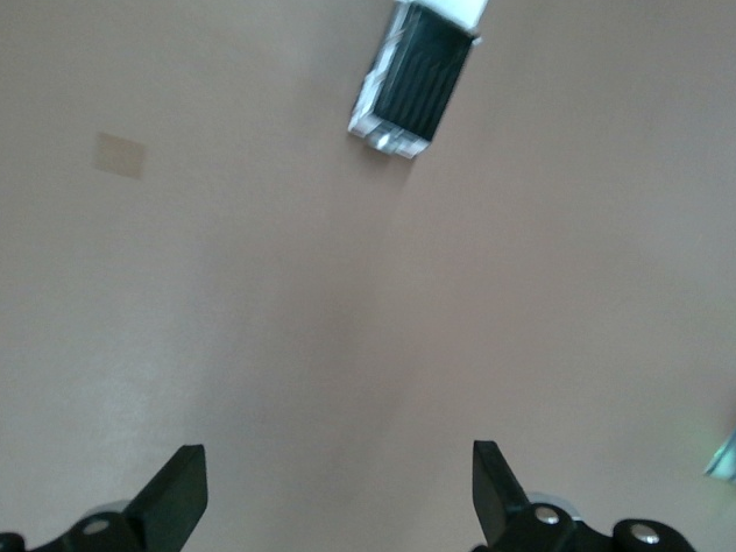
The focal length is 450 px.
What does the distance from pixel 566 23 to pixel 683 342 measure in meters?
0.313

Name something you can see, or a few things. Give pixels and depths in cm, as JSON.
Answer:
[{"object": "jeep", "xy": [414, 75], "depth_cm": 26.5}]

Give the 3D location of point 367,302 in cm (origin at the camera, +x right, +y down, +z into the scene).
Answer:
(0.0, 2.0, 35.1)

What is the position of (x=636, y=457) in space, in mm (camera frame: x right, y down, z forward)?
(278, 188, 460)

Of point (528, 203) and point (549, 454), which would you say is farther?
point (549, 454)

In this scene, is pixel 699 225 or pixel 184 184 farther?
pixel 699 225

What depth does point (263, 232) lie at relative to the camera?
0.321 meters

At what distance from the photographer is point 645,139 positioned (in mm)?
360

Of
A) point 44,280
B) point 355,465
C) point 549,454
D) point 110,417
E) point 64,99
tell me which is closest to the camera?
point 64,99

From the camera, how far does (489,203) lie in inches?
13.72

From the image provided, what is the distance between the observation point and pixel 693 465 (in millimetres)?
481

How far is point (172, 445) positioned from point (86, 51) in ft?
0.921

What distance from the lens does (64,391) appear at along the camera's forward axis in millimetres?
324

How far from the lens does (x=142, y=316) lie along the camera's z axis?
32.0 centimetres

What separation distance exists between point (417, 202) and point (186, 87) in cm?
17.2

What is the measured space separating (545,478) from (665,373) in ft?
0.512

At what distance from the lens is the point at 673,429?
45.9 cm

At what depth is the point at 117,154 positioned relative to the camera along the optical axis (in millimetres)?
288
